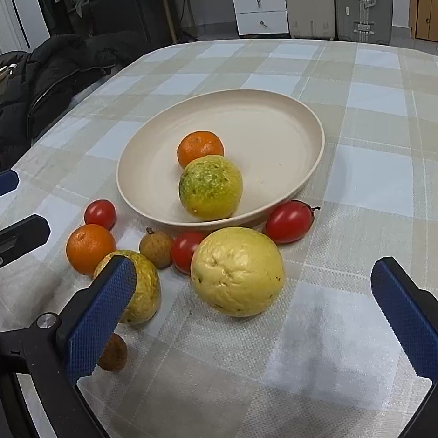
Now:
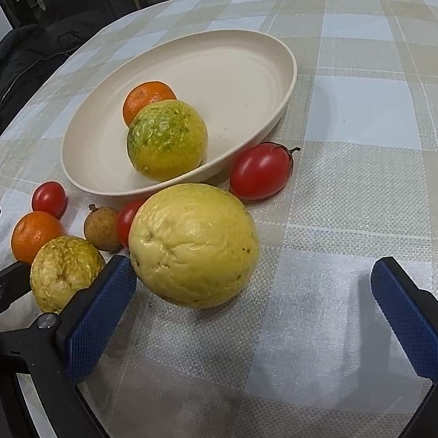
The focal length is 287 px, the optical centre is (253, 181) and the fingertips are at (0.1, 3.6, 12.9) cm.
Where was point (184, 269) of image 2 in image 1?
[237, 288]
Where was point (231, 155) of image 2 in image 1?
[268, 208]
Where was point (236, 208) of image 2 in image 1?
[274, 249]
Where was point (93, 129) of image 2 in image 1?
[142, 159]
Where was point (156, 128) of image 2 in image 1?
[202, 180]
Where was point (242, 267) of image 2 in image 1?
[274, 290]
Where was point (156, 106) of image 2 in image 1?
[202, 161]
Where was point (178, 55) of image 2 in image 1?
[222, 105]
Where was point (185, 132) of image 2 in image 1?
[224, 182]
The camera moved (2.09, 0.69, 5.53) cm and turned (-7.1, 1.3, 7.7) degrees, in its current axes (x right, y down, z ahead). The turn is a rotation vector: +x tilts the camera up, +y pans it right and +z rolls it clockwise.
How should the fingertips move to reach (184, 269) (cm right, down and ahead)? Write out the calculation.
Match in image 1: (237, 288)
Lens distortion: small
With the camera's turn undone = (237, 288) rotated by (7.1, -1.3, -7.7) degrees = (243, 251)
Parallax in x = 243 - 184 = 59 px
Pixels from centre = 243 - 253 = -10 px
Depth = (focal length × move right - pixels from centre × move ahead) / parallax = (287 × 2.09 - (-10) × 5.53) / 59 = (599.83 - (-55.3)) / 59 = 655.13 / 59 = 11.1 cm
Right of the camera ≈ -2.9 cm
Down from the camera ≈ 3.6 cm
Offset = (right, down, depth) - fingertips = (-2.9, 3.6, 11.1) - (0.1, 3.6, 12.9) = (-3.0, 0.0, -1.8) cm
Would closing now pinch that exact spot? maybe
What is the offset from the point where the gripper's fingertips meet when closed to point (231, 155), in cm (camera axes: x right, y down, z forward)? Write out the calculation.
Match in image 1: (268, 208)
Lens distortion: small
With the camera's turn undone = (268, 208) rotated by (7.1, -1.3, -7.7) degrees = (263, 171)
Parallax in x = 263 - 231 = 32 px
Pixels from centre = 263 - 253 = 10 px
Depth = (focal length × move right - pixels from centre × move ahead) / parallax = (287 × 2.09 - 10 × 5.53) / 32 = (599.83 - 55.3) / 32 = 544.53 / 32 = 17.0 cm
Right of the camera = (x - centre x) × depth / focal length = (231 - 253) × 17.0 / 287 = -1.3 cm
Down from the camera = (y - centre y) × depth / focal length = (155 - 181) × 17.0 / 287 = -1.5 cm
Offset = (right, down, depth) - fingertips = (-1.3, -1.5, 17.0) - (0.1, 3.6, 12.9) = (-1.4, -5.1, 4.1) cm
Would closing now pinch that exact spot? no
